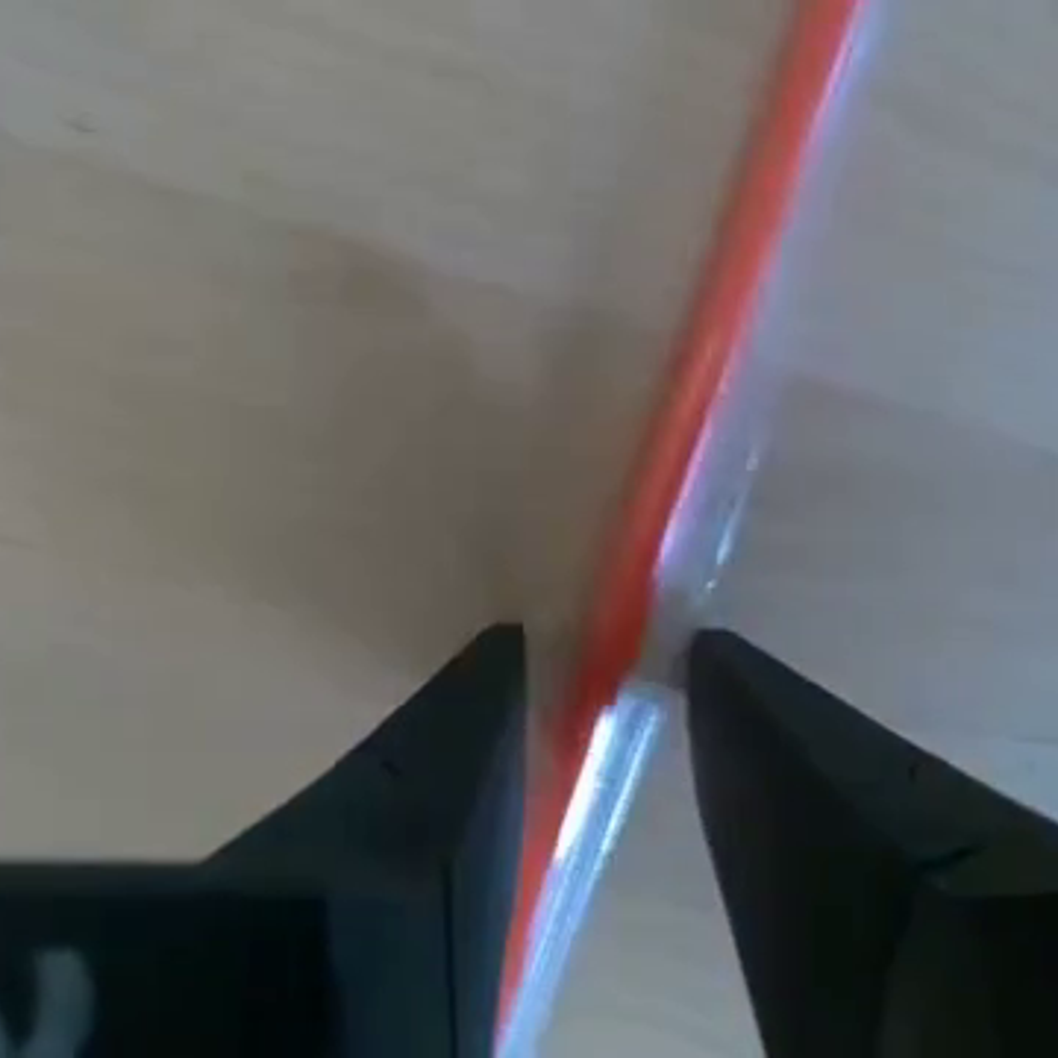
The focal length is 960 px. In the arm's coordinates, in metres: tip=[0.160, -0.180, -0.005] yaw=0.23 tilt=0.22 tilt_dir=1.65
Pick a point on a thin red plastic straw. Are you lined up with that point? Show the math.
Thin red plastic straw: at (715, 354)
Spot straight below the gripper: (609, 680)
Offset right in the image ≈ 0.012 m
Offset up in the image ≈ 0.036 m
Image right, in the arm's axes = (cos(yaw), sin(yaw)) = (cos(0.23), sin(0.23)) = (0.974, 0.228)
Image up, in the arm's axes = (-sin(yaw), cos(yaw)) = (-0.228, 0.974)
Move = offset right × image right + offset up × image up = 0.012 × (0.974, 0.228) + 0.036 × (-0.228, 0.974) = (0.003, 0.038) m
New position = tip + move = (0.160, -0.180) + (0.003, 0.038) = (0.163, -0.142) m
Length of the move = √(0.003² + 0.038²) = 0.038 m
Lined up (within 0.02 m)? 0.038 ≥ 0.02, so no
